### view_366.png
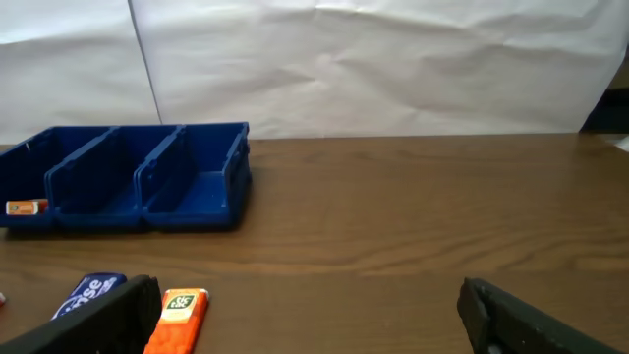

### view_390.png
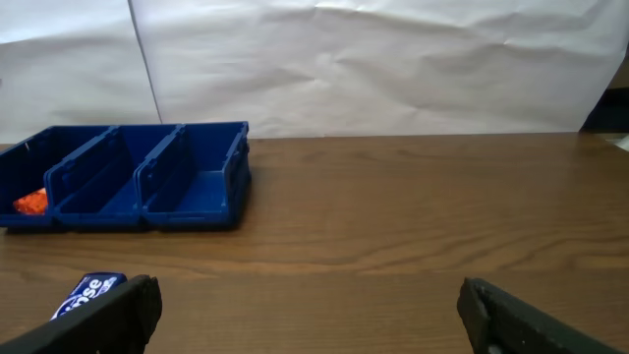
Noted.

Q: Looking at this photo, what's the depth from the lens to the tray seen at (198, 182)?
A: 48.0 centimeters.
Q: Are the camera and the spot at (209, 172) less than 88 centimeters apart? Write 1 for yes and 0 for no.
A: 1
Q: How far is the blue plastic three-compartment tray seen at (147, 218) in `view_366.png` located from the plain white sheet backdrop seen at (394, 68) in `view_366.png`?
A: 40.8 centimeters.
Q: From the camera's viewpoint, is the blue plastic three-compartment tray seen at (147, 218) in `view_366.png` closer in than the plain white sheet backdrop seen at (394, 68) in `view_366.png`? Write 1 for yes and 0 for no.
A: 1
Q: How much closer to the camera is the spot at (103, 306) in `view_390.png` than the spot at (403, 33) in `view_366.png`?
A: 40.6 centimeters.
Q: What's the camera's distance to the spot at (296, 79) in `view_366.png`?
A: 51.4 centimeters.
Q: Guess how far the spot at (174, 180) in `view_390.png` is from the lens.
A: 42.0 centimeters.
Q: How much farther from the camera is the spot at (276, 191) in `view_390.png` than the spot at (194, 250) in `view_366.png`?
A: 10.2 centimeters.
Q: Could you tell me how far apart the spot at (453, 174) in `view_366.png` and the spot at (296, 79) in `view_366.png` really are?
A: 28.8 centimeters.
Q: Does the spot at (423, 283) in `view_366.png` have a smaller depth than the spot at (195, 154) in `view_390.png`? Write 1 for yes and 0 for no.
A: 1
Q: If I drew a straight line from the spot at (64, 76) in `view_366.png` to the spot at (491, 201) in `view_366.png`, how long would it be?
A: 69.1 centimeters.
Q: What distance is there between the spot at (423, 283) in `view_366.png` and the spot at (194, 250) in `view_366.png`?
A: 24.6 centimeters.
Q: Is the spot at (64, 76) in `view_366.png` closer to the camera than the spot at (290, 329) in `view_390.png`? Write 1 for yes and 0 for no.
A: 0
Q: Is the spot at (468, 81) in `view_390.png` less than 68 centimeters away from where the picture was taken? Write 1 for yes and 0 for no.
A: 1
